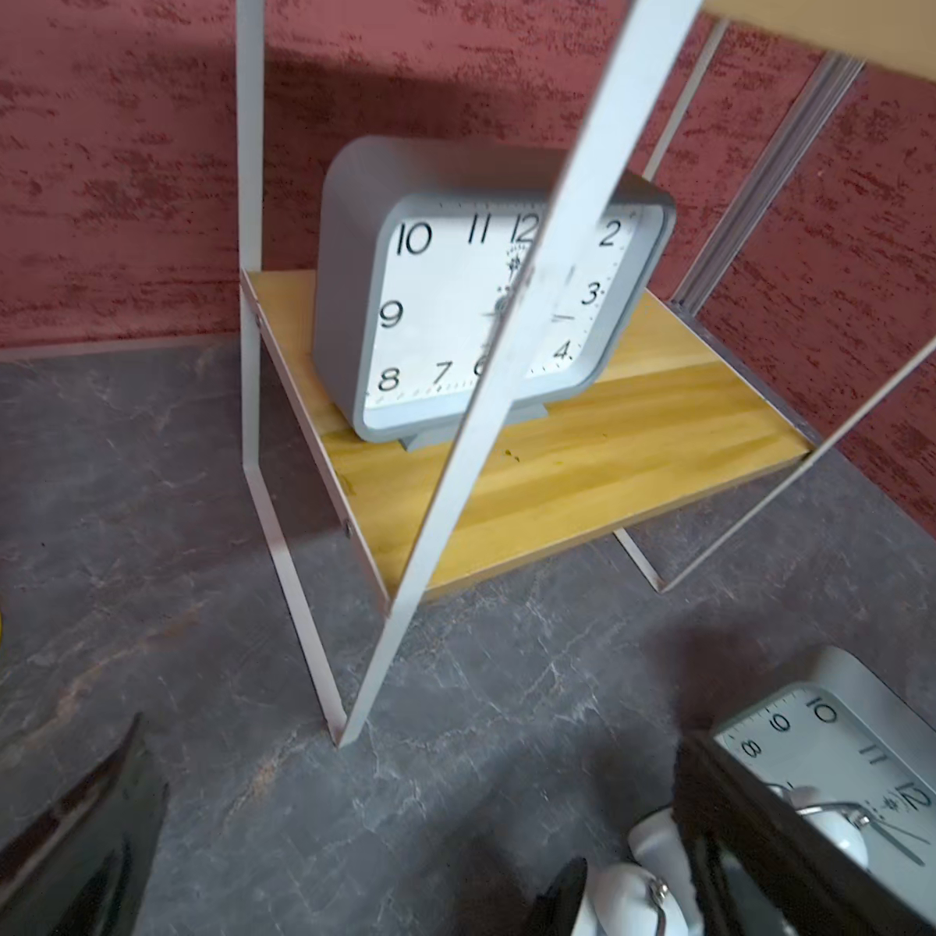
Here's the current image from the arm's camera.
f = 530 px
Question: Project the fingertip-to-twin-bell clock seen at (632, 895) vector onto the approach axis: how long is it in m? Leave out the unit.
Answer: 0.049

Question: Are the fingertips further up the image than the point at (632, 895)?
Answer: yes

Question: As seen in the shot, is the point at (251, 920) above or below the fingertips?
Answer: below

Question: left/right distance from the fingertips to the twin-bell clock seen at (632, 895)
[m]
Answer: 0.085 right

